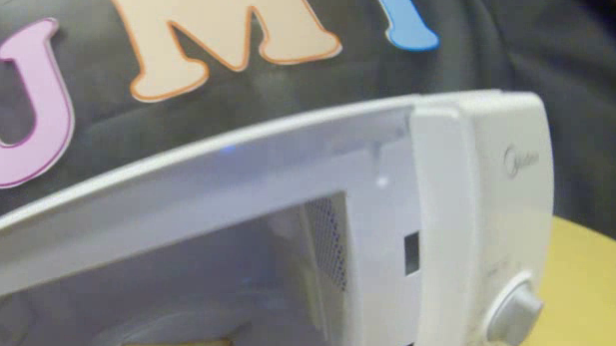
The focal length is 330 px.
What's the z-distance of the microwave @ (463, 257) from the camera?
12.6 centimetres

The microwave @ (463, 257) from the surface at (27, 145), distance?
53.7 centimetres

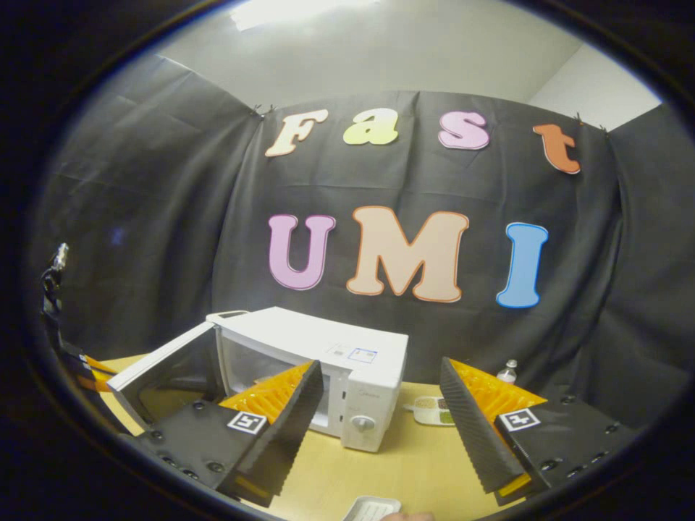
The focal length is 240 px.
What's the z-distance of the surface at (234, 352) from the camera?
46.4 centimetres

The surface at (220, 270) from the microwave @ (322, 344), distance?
69.7 centimetres

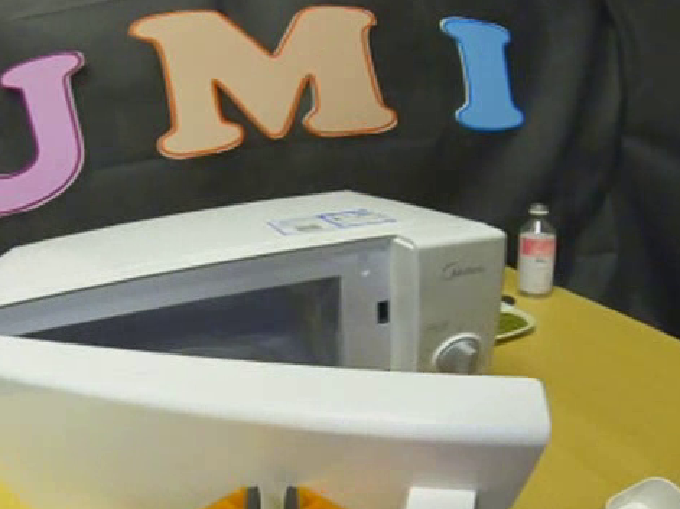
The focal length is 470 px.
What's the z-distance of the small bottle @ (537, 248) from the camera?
63.3 centimetres

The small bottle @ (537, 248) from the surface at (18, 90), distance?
76.0 centimetres

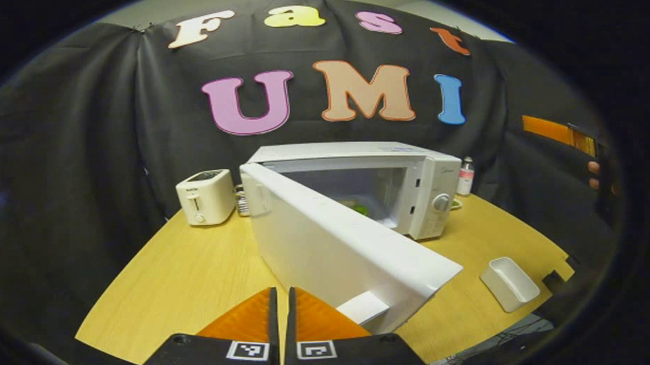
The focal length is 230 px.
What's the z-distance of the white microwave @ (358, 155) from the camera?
39.1 centimetres

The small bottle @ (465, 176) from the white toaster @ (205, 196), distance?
83.4 centimetres

